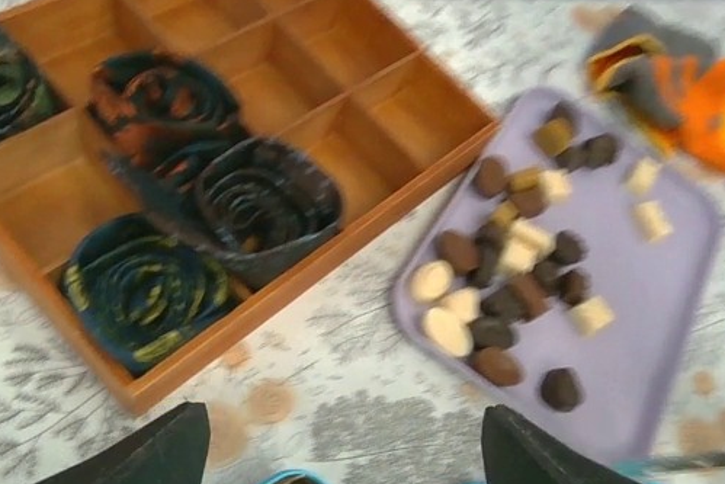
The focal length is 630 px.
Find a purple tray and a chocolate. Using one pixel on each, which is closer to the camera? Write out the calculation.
Purple tray: at (648, 276), depth ≈ 52.9 cm
Chocolate: at (494, 364), depth ≈ 43.1 cm
Comparison: 43.1 < 52.9
Closer: chocolate
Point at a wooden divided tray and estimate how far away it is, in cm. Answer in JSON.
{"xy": [340, 87], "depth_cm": 45.6}
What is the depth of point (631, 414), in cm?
46.9
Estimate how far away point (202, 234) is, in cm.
33.9
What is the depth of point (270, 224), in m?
0.407
